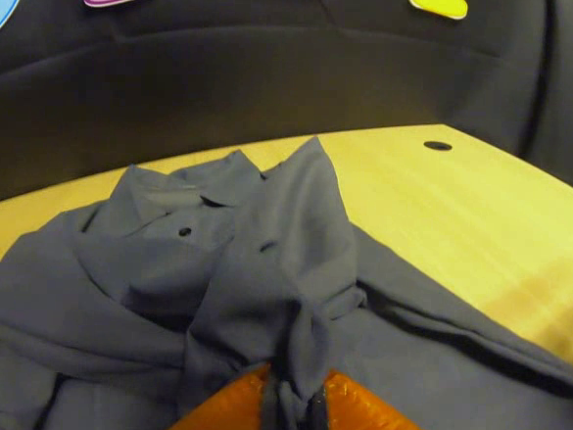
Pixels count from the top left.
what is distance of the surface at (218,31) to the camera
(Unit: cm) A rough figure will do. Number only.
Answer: 37
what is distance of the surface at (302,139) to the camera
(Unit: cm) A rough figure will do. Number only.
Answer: 55
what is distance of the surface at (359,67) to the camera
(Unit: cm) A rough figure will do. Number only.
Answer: 47
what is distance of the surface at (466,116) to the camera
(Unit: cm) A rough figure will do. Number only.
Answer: 59
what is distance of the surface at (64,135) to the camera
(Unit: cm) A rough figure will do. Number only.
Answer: 42
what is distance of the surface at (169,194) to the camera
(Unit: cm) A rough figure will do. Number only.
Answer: 39
